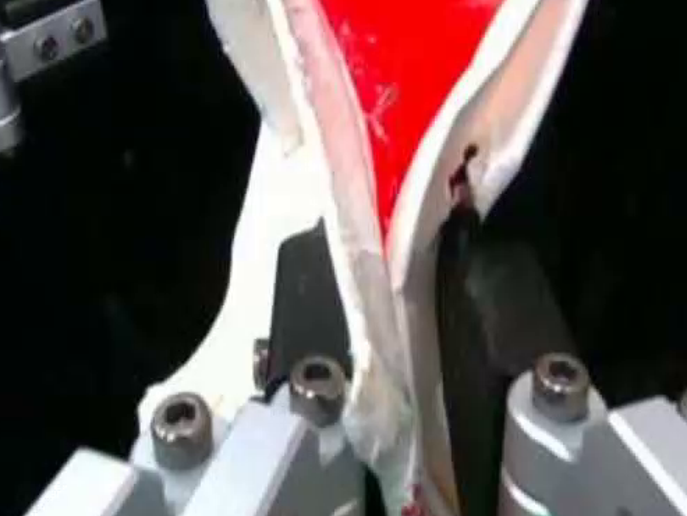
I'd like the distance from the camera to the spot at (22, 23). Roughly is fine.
19 centimetres
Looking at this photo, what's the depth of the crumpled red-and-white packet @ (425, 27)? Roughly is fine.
11 centimetres
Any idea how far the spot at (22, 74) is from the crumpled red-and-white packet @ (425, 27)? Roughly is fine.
13 centimetres
